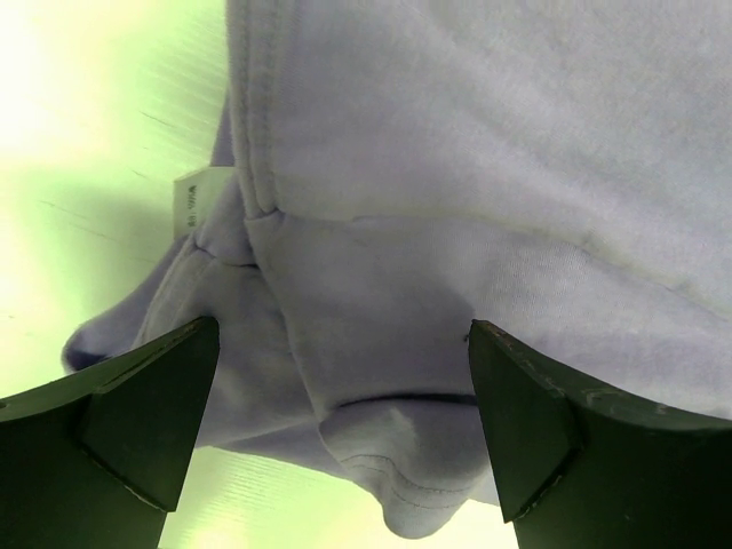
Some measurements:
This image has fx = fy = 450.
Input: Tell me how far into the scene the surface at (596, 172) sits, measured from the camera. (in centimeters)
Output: 12 centimeters
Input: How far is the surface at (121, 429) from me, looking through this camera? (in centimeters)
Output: 9 centimeters
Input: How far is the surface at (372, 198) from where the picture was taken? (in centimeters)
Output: 12 centimeters
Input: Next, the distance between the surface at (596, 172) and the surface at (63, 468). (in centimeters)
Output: 14 centimeters
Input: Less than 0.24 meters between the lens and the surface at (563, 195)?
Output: yes
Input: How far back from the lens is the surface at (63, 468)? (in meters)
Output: 0.07 meters
